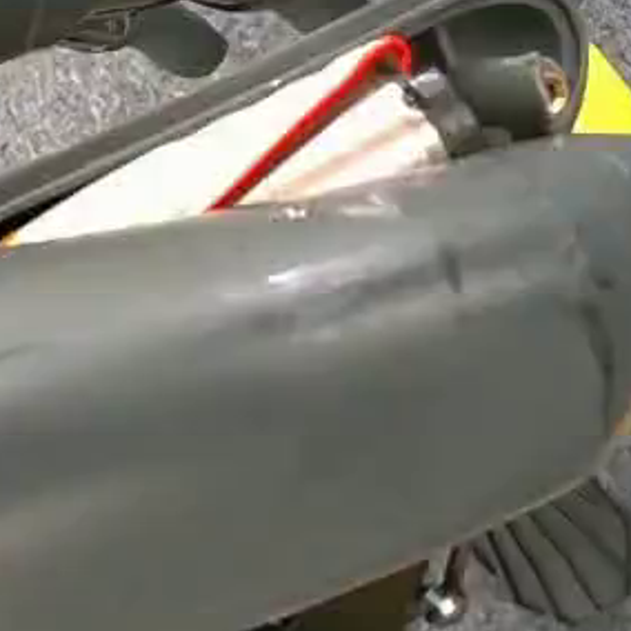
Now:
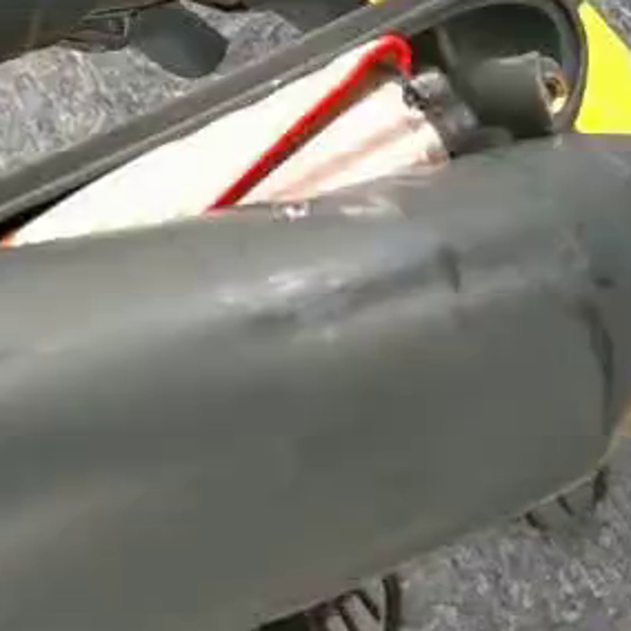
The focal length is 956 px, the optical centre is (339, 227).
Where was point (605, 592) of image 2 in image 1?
out of view
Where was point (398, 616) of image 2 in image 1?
out of view
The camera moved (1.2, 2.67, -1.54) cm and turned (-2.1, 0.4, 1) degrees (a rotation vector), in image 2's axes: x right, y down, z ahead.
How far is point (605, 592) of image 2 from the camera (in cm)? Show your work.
In image 1: out of view, so can't triangulate
Depth by eye ≈ 60.8 cm
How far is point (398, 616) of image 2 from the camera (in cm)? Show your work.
In image 1: out of view, so can't triangulate
Depth by eye ≈ 68.5 cm
